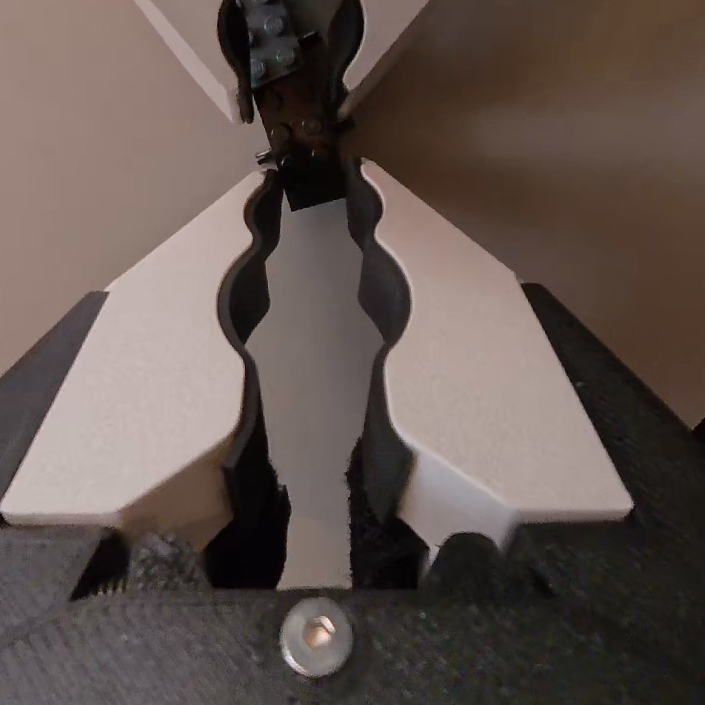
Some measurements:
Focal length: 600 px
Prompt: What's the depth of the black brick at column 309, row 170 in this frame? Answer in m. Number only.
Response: 0.143

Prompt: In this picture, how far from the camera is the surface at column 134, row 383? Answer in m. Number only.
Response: 0.079

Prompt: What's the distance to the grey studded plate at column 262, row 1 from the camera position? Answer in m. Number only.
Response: 0.130

